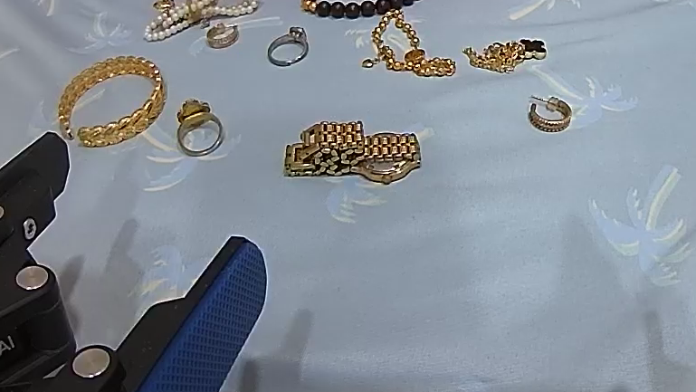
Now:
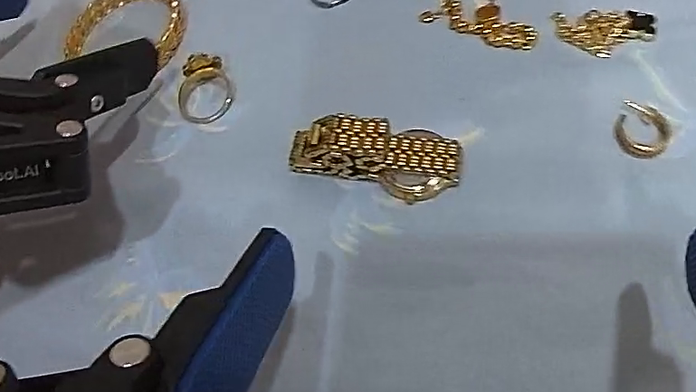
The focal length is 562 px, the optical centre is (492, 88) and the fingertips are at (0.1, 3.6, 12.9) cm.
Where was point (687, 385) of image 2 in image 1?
[630, 273]
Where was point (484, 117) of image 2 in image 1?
[428, 120]
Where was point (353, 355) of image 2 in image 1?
[365, 292]
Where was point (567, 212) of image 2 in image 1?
[504, 173]
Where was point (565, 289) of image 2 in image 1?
[517, 225]
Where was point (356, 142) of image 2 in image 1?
[339, 140]
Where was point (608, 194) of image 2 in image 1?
[533, 157]
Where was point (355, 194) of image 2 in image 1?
[342, 185]
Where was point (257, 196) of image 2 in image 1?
[261, 197]
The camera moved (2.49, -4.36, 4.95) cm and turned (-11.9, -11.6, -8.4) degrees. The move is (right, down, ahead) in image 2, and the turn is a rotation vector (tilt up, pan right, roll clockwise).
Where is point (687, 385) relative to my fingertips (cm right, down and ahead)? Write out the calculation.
Same point in image 1: (630, 273)
Lens distortion: too large to triangulate
Estimated depth ≈ 12.2 cm
Right of the camera ≈ 5.0 cm
Down from the camera ≈ 7.5 cm
Offset = (right, down, depth) - fingertips = (5.0, 7.5, 12.2) - (0.1, 3.6, 12.9) = (4.9, 3.9, -0.7) cm
Is that point where the fingertips would close? no
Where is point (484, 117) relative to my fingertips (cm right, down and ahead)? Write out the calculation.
Same point in image 1: (428, 120)
Lens distortion: small
With the camera's turn undone = (428, 120) rotated by (11.9, 11.6, 8.4) degrees = (547, 1)
Shift in y = 1 - 117 = -116 px
Pixels from centre = 1 - 88 = -87 px
Depth = (focal length × move down - pixels from centre × move ahead) / shift = (562 × (-4.36) - (-87) × 4.95) / (-116) = (-2450.32 - (-430.65)) / (-116) = -2019.67 / (-116) = 17.4 cm
Right of the camera = (x - centre x) × depth / focal length = (484 - 492) × 17.4 / 562 = -0.2 cm
Down from the camera = (y - centre y) × depth / focal length = (117 - 88) × 17.4 / 562 = 0.9 cm
Offset = (right, down, depth) - fingertips = (-0.2, 0.9, 17.4) - (0.1, 3.6, 12.9) = (-0.3, -2.7, 4.5) cm
Is that point where the fingertips would close? no
